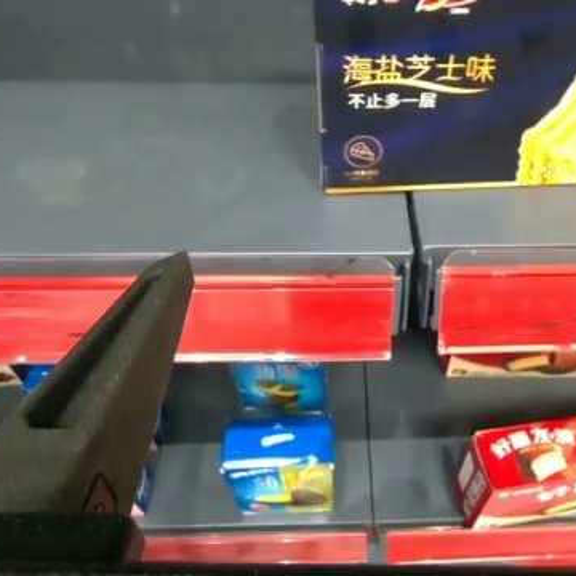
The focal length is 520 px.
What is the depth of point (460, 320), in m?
0.220
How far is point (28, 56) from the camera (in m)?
0.317
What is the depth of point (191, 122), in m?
0.276
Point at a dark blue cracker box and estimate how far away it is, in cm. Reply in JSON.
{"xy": [277, 450], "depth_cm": 45.0}
